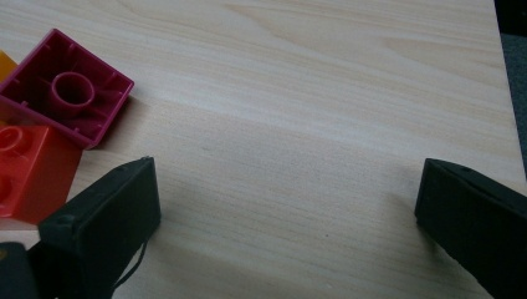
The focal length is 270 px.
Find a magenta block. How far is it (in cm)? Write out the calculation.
Pixel: (65, 91)
Opposite edges: (43, 123), (90, 53)
Apparent size = sqrt((90 - 43)^2 + (123 - 53)^2) = 84 px
Actual size: about 3.2 cm
Distance from the camera = focal length * actual size / apparent size = 270 * 3.2 / 84 = 10.3 cm
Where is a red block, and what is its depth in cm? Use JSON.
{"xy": [39, 155], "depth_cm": 8.7}
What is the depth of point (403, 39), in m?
0.139
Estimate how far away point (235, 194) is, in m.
0.102
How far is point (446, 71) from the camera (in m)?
0.129
